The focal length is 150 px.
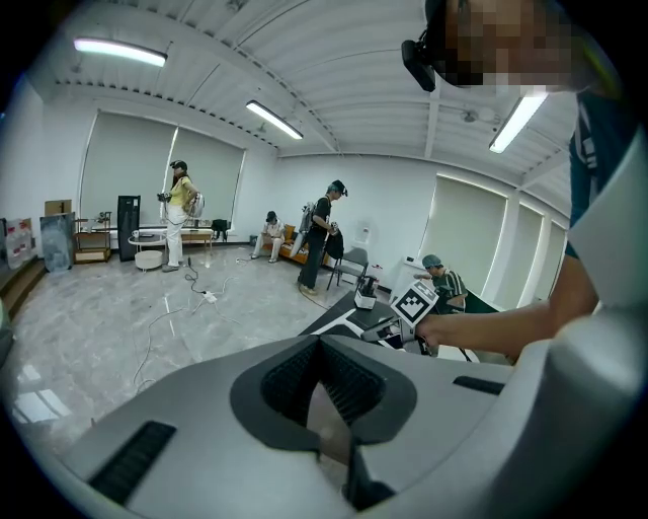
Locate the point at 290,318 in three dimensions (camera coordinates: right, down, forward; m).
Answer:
(-0.377, 0.688, 1.667)

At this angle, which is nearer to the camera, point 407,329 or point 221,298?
point 407,329

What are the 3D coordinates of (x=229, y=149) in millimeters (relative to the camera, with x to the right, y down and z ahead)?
(-2418, -2833, 3079)

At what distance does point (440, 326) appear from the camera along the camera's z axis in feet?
0.844

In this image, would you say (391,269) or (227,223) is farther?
(227,223)

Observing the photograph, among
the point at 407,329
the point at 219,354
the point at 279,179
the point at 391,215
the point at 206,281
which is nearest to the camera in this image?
the point at 407,329

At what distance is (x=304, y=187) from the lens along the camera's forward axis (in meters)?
3.935

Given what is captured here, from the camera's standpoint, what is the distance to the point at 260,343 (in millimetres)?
1216

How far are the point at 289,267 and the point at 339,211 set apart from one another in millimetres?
1764

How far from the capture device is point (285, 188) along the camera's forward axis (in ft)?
13.964

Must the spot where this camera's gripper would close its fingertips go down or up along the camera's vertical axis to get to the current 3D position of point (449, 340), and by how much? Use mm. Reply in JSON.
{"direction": "down", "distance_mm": 116}

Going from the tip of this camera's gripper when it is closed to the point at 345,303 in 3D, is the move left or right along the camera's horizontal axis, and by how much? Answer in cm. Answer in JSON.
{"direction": "right", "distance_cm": 8.9}

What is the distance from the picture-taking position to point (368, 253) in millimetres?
3322

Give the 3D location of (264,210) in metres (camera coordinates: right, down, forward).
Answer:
(-1.856, -1.554, 4.580)

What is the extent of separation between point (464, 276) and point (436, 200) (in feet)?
5.452

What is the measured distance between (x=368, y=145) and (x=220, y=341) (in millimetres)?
4077

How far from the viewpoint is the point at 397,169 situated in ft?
9.164

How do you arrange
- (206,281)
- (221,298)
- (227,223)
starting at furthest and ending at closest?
(227,223), (206,281), (221,298)

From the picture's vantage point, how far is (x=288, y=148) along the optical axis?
3.910m

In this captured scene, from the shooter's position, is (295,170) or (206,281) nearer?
(206,281)

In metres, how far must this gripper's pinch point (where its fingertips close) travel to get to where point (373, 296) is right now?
0.546

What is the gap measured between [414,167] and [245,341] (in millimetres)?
3975

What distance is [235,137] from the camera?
9.711 ft

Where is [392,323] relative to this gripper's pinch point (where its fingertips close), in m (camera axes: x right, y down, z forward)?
(0.152, 0.097, 0.210)

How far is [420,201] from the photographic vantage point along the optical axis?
2.689 meters

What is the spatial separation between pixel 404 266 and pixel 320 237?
1.646 metres

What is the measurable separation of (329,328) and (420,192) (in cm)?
336.1
